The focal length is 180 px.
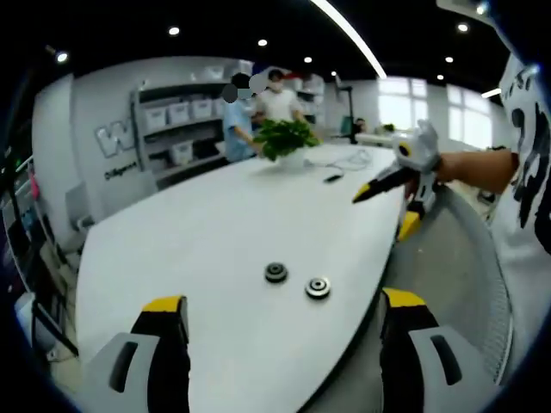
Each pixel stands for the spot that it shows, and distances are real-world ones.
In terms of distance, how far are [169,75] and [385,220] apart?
2.80 m

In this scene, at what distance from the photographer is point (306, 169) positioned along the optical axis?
3.196 feet

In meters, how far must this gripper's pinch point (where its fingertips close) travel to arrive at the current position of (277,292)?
0.19

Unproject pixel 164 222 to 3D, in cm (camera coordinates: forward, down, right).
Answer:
(56.4, 4.0, -41.5)

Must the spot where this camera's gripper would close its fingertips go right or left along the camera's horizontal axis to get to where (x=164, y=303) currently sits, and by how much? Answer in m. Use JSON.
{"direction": "left", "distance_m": 0.068}

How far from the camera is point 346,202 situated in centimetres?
56.6

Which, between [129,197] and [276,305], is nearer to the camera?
[276,305]

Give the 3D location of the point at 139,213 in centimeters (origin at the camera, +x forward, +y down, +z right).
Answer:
(67.4, 1.1, -66.5)

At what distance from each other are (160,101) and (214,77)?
83.0 centimetres

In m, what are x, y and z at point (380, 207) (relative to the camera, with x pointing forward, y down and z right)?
(0.514, -0.011, 0.312)

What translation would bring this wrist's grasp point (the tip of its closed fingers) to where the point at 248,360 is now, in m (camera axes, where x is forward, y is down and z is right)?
(0.064, 0.137, -0.046)

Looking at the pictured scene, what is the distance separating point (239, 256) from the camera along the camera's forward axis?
1.249 feet

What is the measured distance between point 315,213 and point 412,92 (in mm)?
5130

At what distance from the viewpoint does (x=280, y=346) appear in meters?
0.20

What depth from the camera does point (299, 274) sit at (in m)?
0.32

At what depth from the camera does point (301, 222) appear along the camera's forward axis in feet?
1.59

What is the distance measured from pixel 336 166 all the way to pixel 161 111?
6.633ft

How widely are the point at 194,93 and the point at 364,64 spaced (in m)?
4.52

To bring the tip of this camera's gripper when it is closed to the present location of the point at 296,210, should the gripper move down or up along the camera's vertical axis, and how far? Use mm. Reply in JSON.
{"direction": "up", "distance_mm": 62}

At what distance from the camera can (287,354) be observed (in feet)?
0.61

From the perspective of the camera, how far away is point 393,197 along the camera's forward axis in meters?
0.57

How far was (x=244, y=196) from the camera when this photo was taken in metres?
0.70

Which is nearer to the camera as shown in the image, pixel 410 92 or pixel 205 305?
pixel 205 305

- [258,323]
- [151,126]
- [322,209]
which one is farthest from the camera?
[151,126]

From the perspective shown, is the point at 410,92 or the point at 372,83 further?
the point at 372,83

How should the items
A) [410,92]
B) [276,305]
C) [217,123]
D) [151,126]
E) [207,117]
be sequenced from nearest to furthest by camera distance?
[276,305], [151,126], [207,117], [217,123], [410,92]

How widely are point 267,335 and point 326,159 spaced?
1.15 metres
